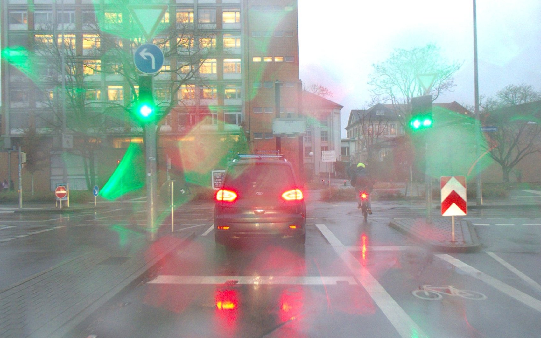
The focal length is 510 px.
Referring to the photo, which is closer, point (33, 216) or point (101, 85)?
point (101, 85)

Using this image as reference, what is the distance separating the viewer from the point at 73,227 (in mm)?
26501

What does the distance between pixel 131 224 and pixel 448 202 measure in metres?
6.38

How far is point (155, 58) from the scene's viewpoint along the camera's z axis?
34.1ft

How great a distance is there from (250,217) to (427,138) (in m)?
3.90

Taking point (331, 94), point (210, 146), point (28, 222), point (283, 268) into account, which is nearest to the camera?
point (283, 268)

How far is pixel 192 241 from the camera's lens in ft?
31.4

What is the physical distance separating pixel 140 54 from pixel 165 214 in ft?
10.1

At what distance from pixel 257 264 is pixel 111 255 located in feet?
8.40

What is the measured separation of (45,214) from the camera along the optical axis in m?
26.1

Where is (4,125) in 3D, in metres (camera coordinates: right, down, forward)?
(-38.37, -5.93, 75.19)

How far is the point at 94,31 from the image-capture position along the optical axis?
10048 mm

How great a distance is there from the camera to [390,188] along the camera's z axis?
411 inches

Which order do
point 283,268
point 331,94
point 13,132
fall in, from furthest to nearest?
point 13,132 > point 331,94 > point 283,268

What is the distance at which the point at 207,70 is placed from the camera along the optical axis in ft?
34.8

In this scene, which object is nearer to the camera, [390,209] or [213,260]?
[213,260]

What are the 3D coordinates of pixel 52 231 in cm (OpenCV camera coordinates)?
(-1092, 296, 2618)

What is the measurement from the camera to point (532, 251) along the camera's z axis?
9611 mm

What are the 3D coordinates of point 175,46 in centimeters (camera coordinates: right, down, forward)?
(-192, -235, 1042)

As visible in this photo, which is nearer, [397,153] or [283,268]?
[283,268]

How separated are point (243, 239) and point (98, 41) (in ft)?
15.3

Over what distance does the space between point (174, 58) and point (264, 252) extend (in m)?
4.15

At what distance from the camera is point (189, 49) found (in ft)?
34.4
